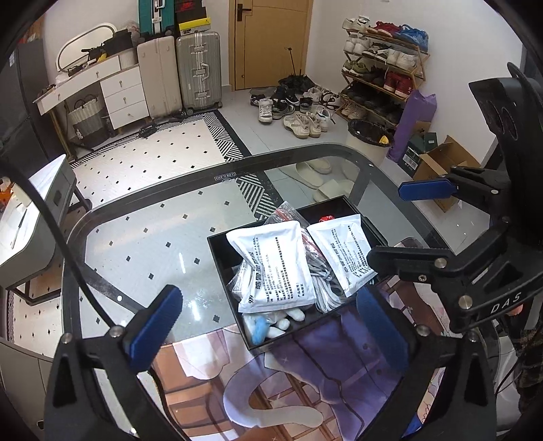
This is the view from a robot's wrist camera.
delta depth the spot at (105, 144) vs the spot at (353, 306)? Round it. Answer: Around 41 inches.
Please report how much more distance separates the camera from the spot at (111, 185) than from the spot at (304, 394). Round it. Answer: Around 31 inches.
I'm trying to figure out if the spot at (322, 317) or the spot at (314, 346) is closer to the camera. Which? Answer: The spot at (322, 317).
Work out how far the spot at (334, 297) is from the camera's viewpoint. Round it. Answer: Around 9 inches.
